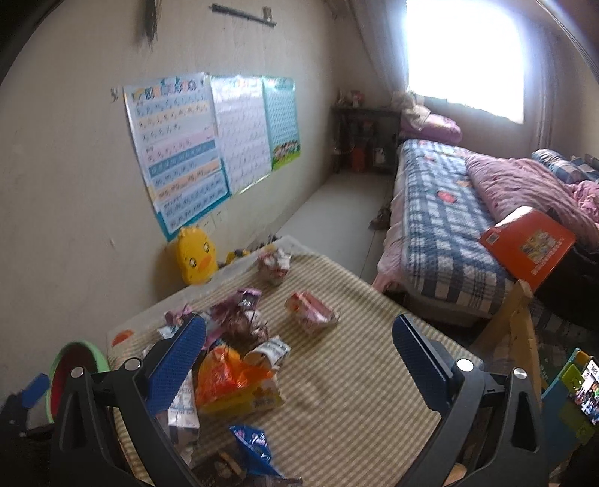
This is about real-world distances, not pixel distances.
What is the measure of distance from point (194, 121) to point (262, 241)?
2.544 ft

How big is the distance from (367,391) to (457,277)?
0.284 metres

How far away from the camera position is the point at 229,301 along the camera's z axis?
36.0 cm

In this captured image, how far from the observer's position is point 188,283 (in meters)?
0.776

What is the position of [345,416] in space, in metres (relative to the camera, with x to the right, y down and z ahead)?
(0.062, 0.225, 0.251)

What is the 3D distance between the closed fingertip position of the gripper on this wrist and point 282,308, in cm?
30.2

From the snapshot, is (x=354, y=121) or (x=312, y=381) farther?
(x=354, y=121)

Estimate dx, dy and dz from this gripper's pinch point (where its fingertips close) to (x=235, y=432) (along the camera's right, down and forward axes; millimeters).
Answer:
(-78, 178, 73)

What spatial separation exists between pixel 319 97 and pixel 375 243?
4.480ft

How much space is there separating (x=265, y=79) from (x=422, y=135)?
57.73 inches

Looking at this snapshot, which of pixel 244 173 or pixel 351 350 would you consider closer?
pixel 351 350

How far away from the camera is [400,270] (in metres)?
0.427

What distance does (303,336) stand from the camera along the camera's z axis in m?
0.367

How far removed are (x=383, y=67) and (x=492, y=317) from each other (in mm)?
2529

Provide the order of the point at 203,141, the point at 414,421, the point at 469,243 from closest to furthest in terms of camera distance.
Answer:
the point at 414,421, the point at 469,243, the point at 203,141

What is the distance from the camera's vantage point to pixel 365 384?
0.288 m

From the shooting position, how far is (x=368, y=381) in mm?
291

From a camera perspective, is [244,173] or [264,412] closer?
[264,412]

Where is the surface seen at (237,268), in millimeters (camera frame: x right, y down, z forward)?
(-145, 40, 521)

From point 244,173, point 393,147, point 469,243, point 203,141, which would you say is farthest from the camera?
point 393,147

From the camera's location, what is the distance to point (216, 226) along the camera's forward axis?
982mm

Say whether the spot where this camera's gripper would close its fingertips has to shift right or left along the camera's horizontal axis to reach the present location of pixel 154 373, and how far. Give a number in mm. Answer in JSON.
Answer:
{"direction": "left", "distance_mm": 52}

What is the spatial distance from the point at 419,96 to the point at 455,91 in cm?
48.2

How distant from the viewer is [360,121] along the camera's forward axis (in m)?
2.175

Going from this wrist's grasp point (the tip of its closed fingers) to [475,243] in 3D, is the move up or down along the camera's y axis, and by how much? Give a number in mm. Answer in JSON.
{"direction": "up", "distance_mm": 56}

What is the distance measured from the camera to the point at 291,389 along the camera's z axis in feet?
0.963

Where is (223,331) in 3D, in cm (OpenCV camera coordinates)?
(-12.1, 12.6, 33.4)
